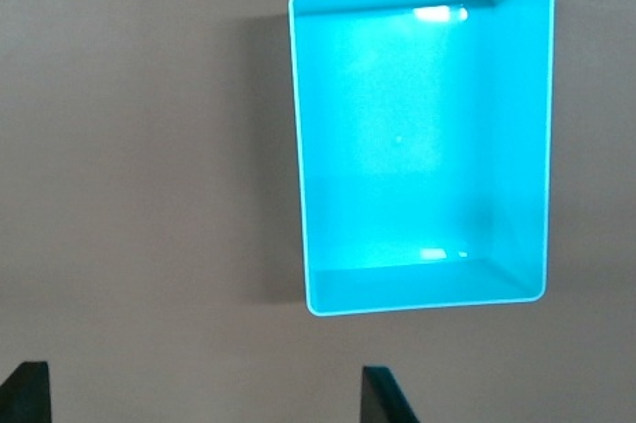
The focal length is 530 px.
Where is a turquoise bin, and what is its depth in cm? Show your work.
Position in the image: (423, 74)
Edge pixels: (298, 149), (549, 134)
Apparent size = √((549 − 298)² + (149 − 134)²) = 251 px
Physical size ≈ 24.8 cm
Depth = focal length × physical size ÷ apparent size = 530 × 24.8 ÷ 251 = 52.4 cm
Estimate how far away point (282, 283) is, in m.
0.634
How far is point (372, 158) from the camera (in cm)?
59.9
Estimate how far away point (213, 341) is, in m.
0.650
